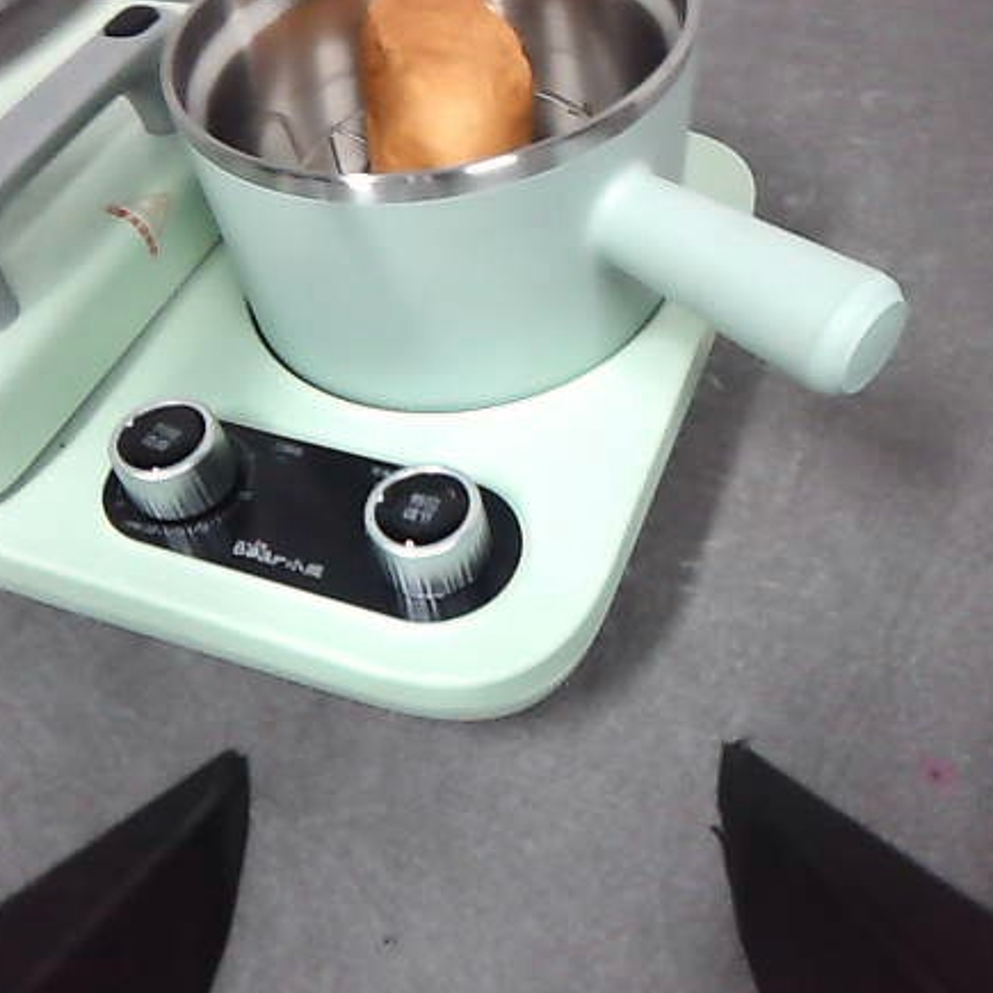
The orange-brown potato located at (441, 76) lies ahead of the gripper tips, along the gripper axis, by 22 centimeters.
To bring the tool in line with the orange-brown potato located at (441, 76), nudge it left.
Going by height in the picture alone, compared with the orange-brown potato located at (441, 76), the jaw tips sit lower.
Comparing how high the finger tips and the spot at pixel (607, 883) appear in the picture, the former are higher.
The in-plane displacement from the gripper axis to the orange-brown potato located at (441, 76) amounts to 1 centimeter to the left and 9 centimeters up.
